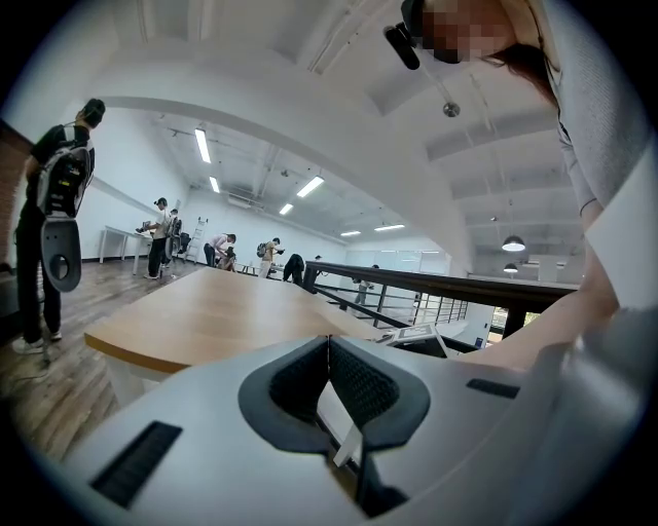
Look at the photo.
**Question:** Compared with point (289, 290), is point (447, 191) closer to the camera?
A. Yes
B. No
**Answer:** B

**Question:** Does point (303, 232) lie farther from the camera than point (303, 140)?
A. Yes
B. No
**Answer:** A

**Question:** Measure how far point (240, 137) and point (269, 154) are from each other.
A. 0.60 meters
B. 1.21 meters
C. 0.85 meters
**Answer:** C

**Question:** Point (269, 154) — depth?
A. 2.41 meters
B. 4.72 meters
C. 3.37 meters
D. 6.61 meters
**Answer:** C

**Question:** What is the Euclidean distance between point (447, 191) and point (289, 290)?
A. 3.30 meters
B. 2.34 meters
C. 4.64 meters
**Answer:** C

